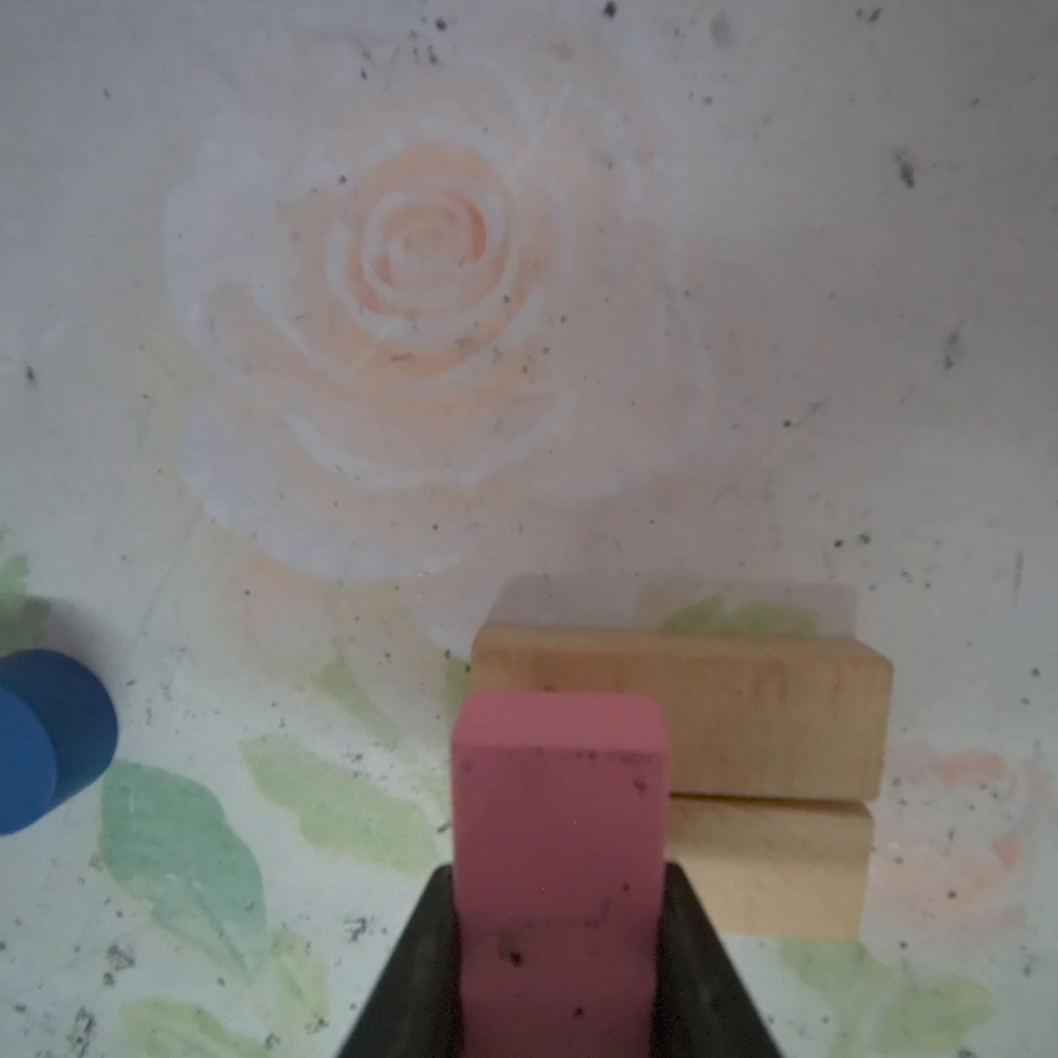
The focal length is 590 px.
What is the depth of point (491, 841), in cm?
7.7
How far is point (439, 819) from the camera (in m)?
0.126
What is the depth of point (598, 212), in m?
0.108
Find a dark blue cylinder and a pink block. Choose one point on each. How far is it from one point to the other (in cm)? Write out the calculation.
Dark blue cylinder: at (7, 736), depth ≈ 10.9 cm
Pink block: at (560, 762), depth ≈ 7.6 cm
Difference across the image ≈ 10.2 cm
Depth difference = 10.9 - 7.6 = 3.3 cm
Distance = √(difference across the image² + depth difference²) = √(10.2² + 3.3²) = 10.7 cm
